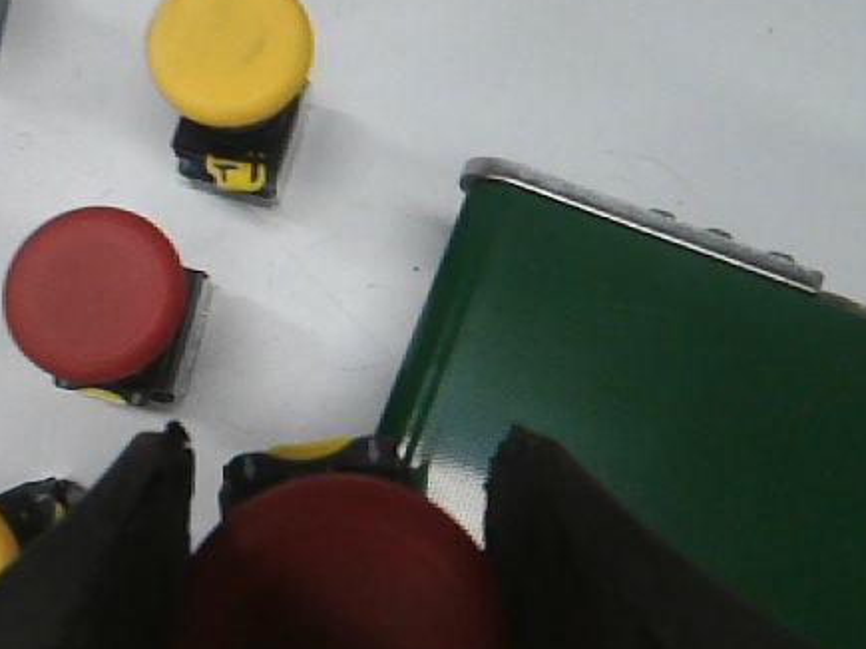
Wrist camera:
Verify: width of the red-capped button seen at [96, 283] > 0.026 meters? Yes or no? yes
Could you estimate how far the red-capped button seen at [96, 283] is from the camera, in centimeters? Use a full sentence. The camera is separated from the red-capped button seen at [96, 283] by 20.8 centimeters.
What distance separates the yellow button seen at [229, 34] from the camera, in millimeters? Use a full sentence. Along the camera's viewing axis, the yellow button seen at [229, 34] is 221 millimeters out.
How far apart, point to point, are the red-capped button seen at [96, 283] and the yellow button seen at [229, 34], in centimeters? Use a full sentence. The actual distance between the red-capped button seen at [96, 283] and the yellow button seen at [229, 34] is close to 6.4 centimeters.
